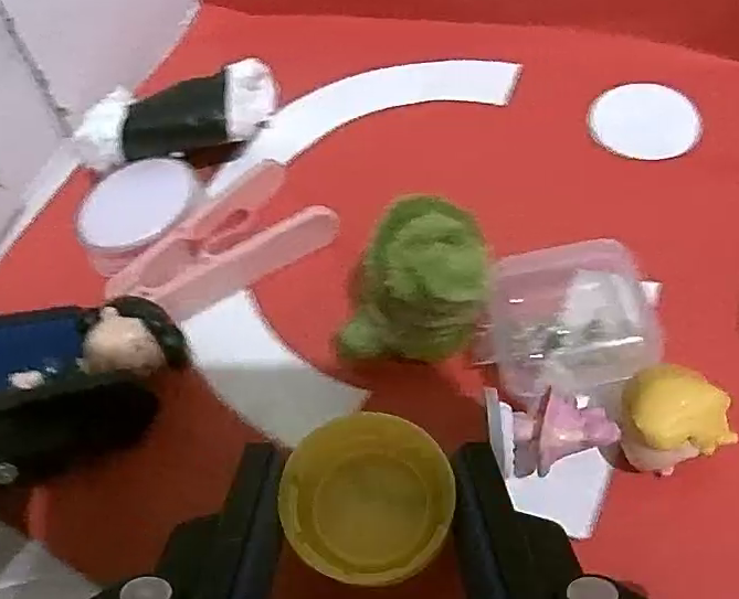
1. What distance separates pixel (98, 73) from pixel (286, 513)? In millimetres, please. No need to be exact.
Estimated: 187 mm.
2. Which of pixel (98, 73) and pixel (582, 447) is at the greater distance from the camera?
Pixel (98, 73).
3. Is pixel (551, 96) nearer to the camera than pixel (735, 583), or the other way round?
Pixel (735, 583) is closer.
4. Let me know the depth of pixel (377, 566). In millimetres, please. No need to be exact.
Close to 108 mm.
